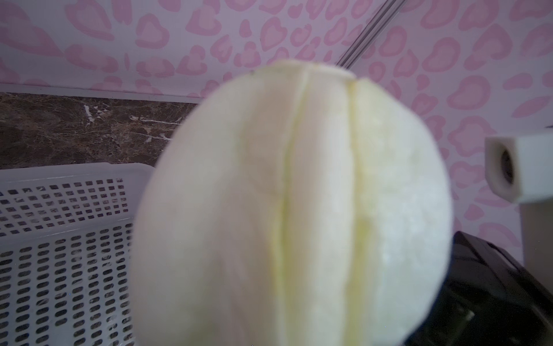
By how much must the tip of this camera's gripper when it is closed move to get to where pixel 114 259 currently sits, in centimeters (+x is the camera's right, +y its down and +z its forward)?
(-23.0, 7.0, 19.5)

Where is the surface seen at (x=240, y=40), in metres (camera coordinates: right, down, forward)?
(-0.068, -0.291, 0.455)

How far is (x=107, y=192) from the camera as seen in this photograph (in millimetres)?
270

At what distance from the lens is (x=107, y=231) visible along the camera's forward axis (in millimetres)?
302

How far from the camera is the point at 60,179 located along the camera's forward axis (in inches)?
8.95

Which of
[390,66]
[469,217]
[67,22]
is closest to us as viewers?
[67,22]

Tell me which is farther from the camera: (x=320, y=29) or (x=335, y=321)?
(x=320, y=29)

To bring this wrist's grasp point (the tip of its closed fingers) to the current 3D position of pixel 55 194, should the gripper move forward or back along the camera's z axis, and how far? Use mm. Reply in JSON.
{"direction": "forward", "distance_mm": 146}

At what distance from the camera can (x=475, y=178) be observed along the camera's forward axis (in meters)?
0.458

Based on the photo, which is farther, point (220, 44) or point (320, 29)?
point (320, 29)

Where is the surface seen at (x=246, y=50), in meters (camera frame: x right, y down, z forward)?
(-0.056, -0.285, 0.481)

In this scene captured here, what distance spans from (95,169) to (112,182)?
2.6 centimetres

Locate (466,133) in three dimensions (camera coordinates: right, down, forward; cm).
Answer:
(47.1, -8.6, 46.1)

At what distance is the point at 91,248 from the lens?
0.936 feet

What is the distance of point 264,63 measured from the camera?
1.755 ft

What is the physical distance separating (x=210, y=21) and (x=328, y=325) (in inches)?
19.49

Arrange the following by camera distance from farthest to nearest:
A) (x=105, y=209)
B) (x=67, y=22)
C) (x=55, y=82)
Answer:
(x=55, y=82) → (x=67, y=22) → (x=105, y=209)

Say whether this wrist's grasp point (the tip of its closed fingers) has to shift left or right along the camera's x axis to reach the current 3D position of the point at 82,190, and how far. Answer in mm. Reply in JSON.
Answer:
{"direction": "left", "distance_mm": 241}

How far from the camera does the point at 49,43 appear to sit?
32.6 centimetres

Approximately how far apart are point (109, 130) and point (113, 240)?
0.203 meters

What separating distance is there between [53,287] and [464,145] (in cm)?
80.7

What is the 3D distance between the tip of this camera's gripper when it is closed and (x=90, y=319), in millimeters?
309

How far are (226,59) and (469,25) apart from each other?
21.98 inches

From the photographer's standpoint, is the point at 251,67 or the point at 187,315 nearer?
the point at 187,315

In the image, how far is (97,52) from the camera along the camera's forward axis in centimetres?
36.3

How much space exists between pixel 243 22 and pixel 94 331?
556 millimetres

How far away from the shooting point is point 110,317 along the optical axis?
26.5 cm
